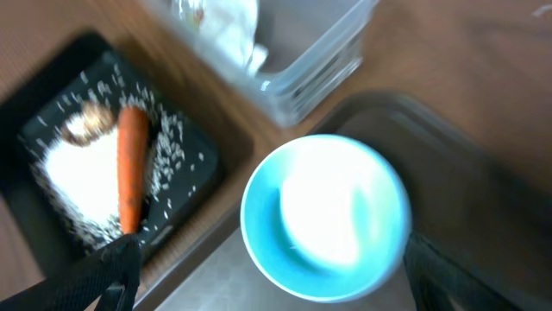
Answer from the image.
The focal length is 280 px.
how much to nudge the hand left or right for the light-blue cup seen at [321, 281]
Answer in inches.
right 1.4 inches
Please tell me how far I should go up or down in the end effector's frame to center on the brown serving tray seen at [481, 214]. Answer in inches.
down 2.7 inches
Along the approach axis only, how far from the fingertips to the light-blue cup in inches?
3.2 inches
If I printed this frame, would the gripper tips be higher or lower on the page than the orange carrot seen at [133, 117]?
lower
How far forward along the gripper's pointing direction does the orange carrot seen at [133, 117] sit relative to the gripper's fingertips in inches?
8.2 inches
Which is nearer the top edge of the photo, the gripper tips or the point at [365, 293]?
the gripper tips
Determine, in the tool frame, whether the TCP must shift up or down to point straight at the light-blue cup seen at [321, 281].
down
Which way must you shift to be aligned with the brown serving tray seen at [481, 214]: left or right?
right
